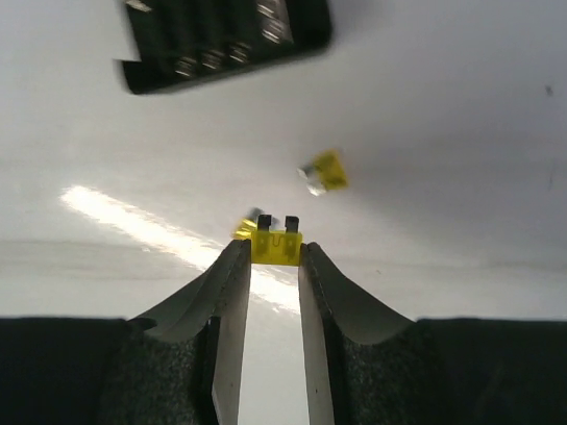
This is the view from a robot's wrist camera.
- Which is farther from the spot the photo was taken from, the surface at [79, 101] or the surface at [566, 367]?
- the surface at [79, 101]
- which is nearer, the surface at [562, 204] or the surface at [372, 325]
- the surface at [372, 325]
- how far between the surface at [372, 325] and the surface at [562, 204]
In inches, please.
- approx. 6.5 inches
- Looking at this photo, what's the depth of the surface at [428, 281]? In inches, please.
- approx. 8.2 inches
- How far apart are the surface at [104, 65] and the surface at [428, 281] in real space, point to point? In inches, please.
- approx. 7.6 inches
